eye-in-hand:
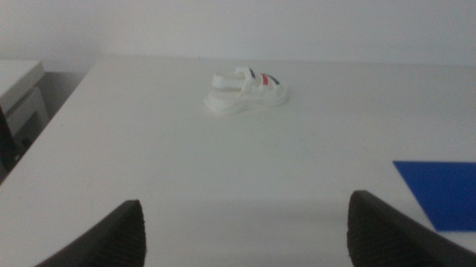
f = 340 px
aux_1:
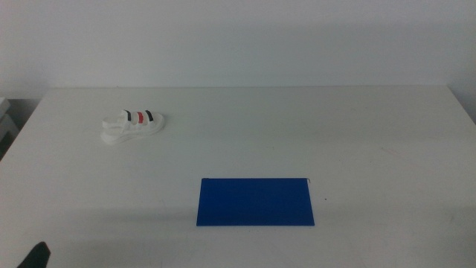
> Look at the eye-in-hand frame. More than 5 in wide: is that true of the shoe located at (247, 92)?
No
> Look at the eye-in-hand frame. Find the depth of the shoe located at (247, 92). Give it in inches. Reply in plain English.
I'd estimate 18.2 in.
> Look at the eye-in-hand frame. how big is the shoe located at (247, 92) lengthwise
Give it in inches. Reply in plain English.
Roughly 4.1 in at its longest.
